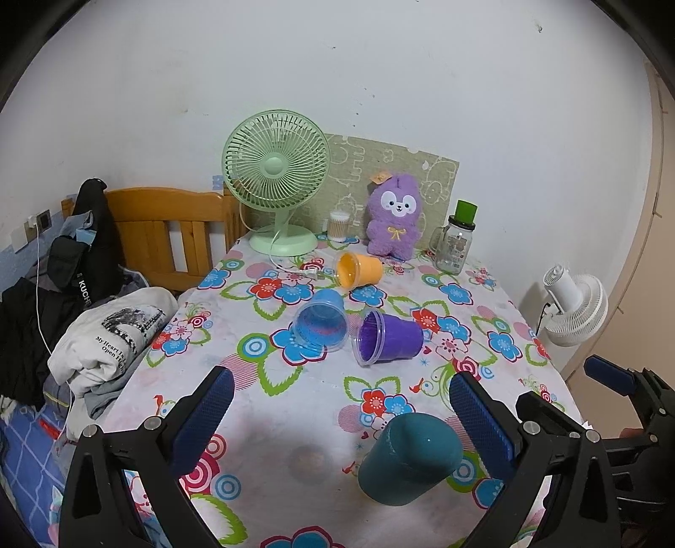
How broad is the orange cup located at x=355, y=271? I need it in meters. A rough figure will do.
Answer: 0.06 meters
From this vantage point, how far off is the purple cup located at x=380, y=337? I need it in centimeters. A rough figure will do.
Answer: 31 centimeters
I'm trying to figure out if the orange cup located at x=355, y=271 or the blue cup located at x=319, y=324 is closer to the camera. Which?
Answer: The blue cup
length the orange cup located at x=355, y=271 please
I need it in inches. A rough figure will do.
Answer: 4 inches
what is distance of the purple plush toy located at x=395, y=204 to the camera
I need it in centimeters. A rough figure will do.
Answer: 61 centimeters
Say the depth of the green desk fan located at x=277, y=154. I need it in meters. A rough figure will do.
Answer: 0.42 meters
